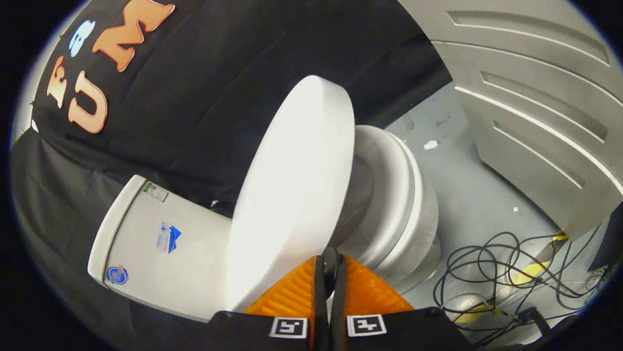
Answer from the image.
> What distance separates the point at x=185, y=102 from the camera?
I'd say 86.7 centimetres.
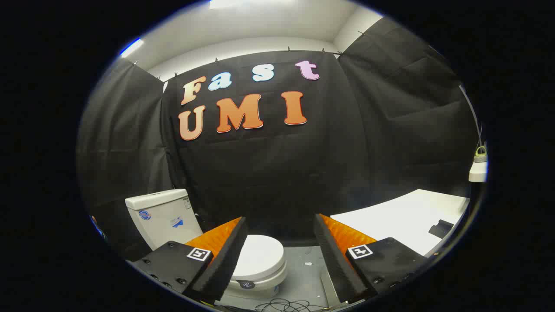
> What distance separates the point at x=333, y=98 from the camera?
I'd say 111.4 centimetres.
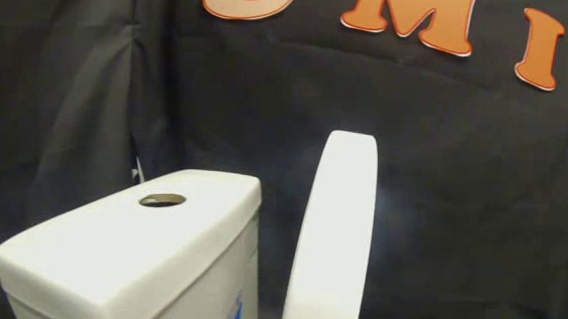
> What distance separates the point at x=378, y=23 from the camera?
I'd say 91.2 centimetres.
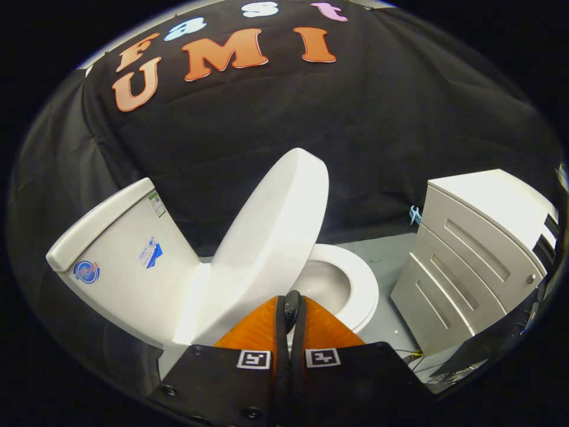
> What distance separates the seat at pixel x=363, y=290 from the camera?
I'd say 38.6 centimetres.
